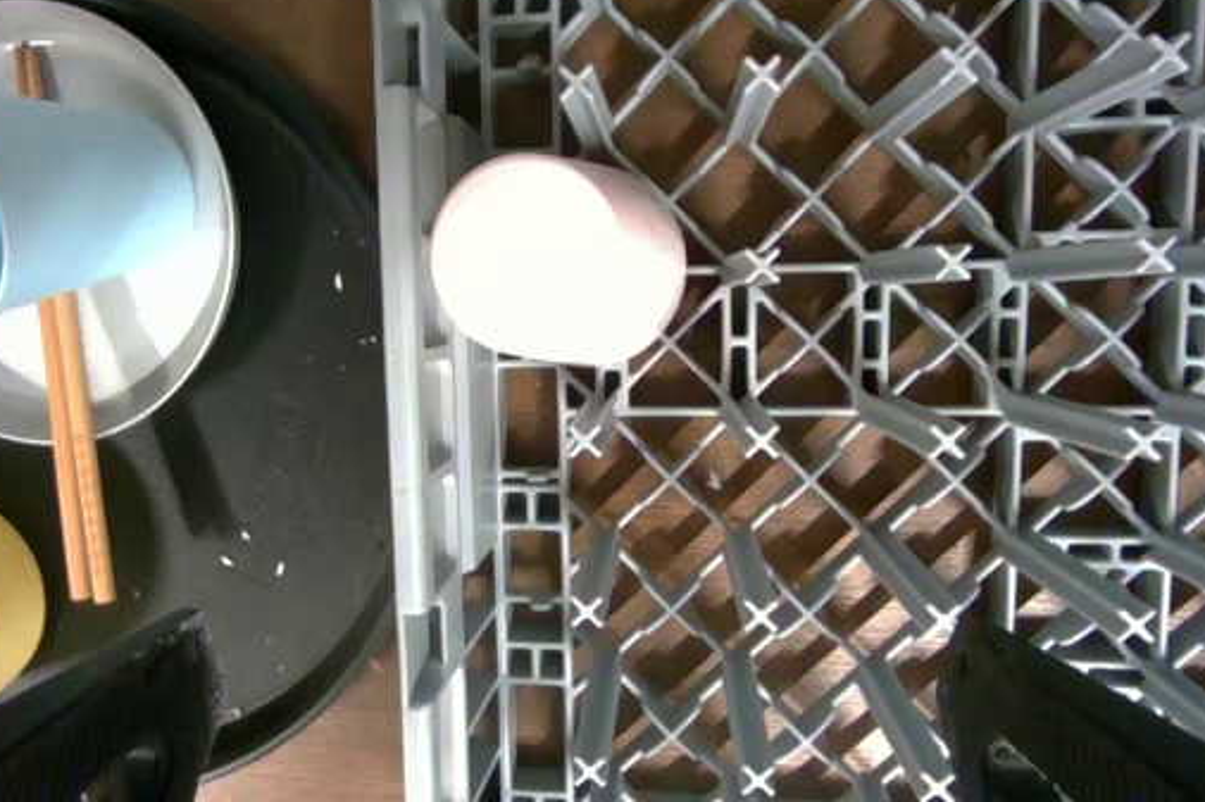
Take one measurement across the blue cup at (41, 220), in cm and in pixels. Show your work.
True size ≈ 6.9 cm
Edges: (0, 93), (65, 292)
Size in the image = √((65 − 0)² + (292 − 93)²) = 209 px
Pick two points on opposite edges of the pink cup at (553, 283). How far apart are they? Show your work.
True size ≈ 5.8 cm
Edges: (538, 360), (578, 160)
Size in the image = √((578 − 538)² + (360 − 160)²) = 204 px
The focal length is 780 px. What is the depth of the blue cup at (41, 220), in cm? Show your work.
Distance from the camera = focal length × true size / size in the image = 780 × 6.9 / 209 = 25.8 cm
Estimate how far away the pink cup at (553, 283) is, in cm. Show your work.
Distance from the camera = focal length × true size / size in the image = 780 × 5.8 / 204 = 22.2 cm
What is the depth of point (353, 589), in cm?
34.5
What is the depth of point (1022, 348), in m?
0.29
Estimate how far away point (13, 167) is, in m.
0.24
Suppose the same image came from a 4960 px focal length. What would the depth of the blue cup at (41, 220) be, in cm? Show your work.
Distance from the camera = focal length × true size / size in the image = 4960 × 6.9 / 209 = 163.8 cm
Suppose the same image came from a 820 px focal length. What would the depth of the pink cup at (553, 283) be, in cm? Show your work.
Distance from the camera = focal length × true size / size in the image = 820 × 5.8 / 204 = 23.3 cm
